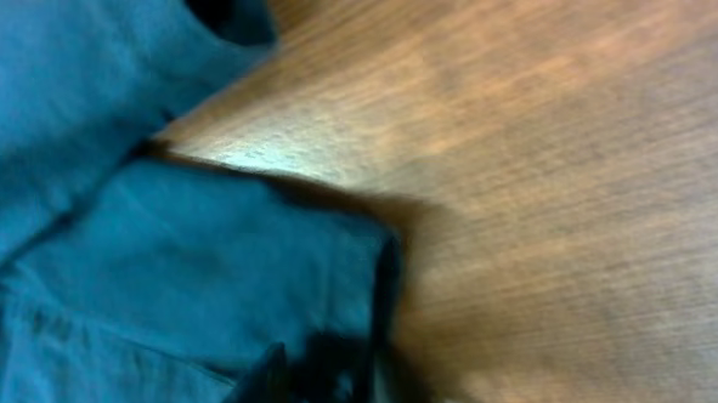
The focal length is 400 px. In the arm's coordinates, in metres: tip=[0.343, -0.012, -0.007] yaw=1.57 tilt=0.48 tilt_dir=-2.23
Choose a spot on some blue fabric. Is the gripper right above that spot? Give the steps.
Blue fabric: at (146, 266)
Going straight down, the gripper lands at: (341, 360)
Error right in the image: about -0.068 m
Error up in the image: about 0.015 m
Image right, in the arm's axes = (cos(yaw), sin(yaw)) = (cos(1.57), sin(1.57)) = (0.001, 1.000)
Image up, in the arm's axes = (-sin(yaw), cos(yaw)) = (-1.000, 0.001)
Move = error right * image right + error up * image up = -0.068 * (0.001, 1.000) + 0.015 * (-1.000, 0.001) = (-0.015, -0.068) m
Goal = tip + move = (0.343, -0.012) + (-0.015, -0.068) = (0.328, -0.080) m
Length of the move = sqrt((-0.015)^2 + (-0.068)^2) = 0.070 m
Lined up (within 0.02 m)? 0.070 >= 0.02, so no
